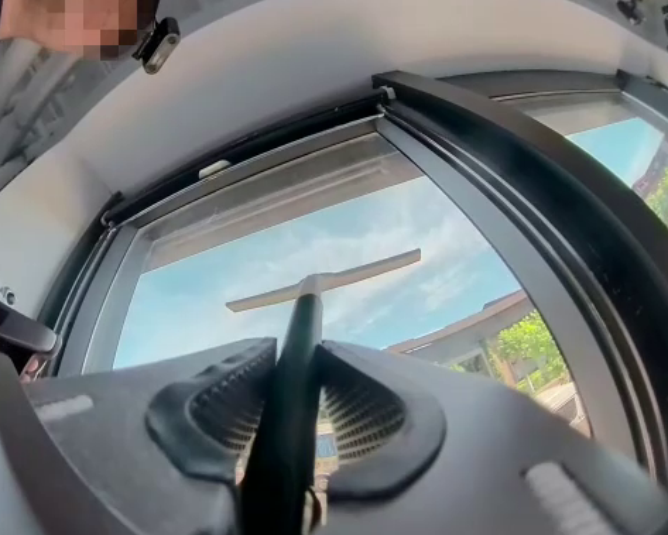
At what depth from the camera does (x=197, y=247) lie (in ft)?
1.50

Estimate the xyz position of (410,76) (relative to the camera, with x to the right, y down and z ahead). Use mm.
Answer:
(178, -392, 353)

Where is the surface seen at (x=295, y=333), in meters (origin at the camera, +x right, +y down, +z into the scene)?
(-0.021, 0.039, 0.122)

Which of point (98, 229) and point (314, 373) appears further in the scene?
point (98, 229)

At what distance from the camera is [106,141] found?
32.4cm

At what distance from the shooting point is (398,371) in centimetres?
8.3

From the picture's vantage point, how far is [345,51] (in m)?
0.36

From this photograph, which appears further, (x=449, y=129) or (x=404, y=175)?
(x=404, y=175)

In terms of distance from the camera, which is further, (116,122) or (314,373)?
(116,122)

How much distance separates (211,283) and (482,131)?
513 millimetres

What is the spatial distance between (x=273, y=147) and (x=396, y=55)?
0.39 m

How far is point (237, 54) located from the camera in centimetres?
30.3

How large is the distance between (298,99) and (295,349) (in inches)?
21.58

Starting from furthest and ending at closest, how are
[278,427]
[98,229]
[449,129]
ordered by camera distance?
[98,229] → [449,129] → [278,427]

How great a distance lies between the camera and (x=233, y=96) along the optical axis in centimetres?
37.4

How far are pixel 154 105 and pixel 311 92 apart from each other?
15.34 inches

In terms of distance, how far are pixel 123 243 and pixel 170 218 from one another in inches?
5.81

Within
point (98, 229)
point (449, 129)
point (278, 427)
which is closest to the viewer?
point (278, 427)

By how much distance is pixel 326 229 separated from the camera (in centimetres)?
39.4

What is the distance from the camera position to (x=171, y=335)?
0.36 meters

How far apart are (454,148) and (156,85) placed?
61.6 cm

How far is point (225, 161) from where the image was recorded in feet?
1.22

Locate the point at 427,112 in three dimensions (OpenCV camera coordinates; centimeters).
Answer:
(15.9, -24.3, 29.0)
